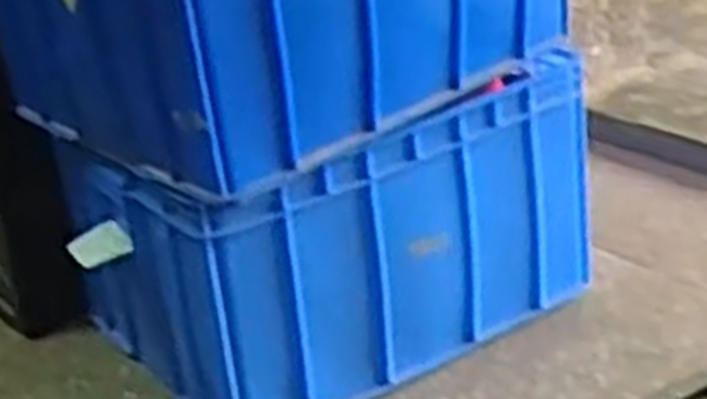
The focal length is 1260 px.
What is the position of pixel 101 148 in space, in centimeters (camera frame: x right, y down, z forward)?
(-31.1, -6.4, 157.0)

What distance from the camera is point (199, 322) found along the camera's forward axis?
5.071 feet

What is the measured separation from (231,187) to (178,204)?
0.094m

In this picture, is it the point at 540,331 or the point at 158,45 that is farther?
the point at 540,331

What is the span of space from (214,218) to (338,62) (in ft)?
0.731

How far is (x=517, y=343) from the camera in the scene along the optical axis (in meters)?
1.762

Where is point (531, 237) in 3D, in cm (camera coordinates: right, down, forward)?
(24.6, 5.2, 174.7)

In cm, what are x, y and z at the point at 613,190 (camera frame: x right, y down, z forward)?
(44.2, -1.5, 214.5)

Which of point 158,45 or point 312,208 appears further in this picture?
point 312,208

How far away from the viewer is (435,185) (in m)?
1.587

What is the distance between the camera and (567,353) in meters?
1.720

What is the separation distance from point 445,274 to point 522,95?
0.257 metres

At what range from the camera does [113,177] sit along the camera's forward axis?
1.561 m

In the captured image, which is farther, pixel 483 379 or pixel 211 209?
pixel 483 379

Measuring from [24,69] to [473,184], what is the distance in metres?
0.599

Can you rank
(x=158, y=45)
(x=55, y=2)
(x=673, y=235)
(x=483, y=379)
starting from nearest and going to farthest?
(x=158, y=45) < (x=55, y=2) < (x=483, y=379) < (x=673, y=235)

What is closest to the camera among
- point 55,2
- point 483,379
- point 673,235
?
point 55,2

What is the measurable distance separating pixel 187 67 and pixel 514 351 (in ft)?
2.247

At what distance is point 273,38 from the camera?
1302mm

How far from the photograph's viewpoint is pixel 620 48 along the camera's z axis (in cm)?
254.0

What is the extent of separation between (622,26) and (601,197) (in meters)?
0.515

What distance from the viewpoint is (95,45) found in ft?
4.652

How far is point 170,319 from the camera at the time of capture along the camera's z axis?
1.636m
